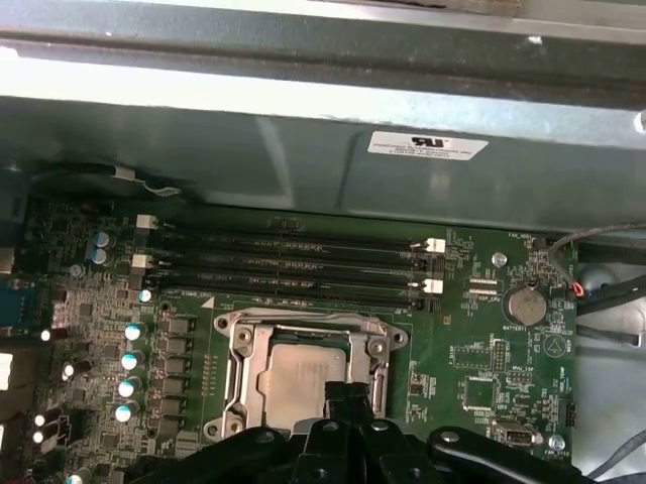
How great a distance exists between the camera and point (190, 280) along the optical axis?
0.704 ft

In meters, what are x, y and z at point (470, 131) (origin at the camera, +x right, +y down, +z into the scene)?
(0.026, -0.020, 0.070)

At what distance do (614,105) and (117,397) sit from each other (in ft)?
0.777

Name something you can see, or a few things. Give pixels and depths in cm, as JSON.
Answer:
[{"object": "coin battery", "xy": [522, 304], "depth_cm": 21.0}, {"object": "cpu cover", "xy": [243, 357], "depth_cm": 21.0}]

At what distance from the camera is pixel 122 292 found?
21.5 centimetres

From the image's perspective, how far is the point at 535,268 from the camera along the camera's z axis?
218 millimetres

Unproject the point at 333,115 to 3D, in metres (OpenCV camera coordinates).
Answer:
(0.002, -0.023, 0.070)

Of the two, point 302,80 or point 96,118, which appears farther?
point 96,118

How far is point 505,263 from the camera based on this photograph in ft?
0.708

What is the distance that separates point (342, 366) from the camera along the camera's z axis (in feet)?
0.671

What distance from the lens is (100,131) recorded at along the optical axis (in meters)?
0.131

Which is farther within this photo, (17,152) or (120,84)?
(17,152)

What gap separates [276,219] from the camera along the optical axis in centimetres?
21.9

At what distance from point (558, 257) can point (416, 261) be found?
0.080 meters

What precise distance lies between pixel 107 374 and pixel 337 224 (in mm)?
147

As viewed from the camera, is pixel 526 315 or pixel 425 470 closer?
pixel 425 470

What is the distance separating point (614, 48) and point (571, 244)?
0.552 ft

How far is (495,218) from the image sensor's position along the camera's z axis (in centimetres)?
19.4
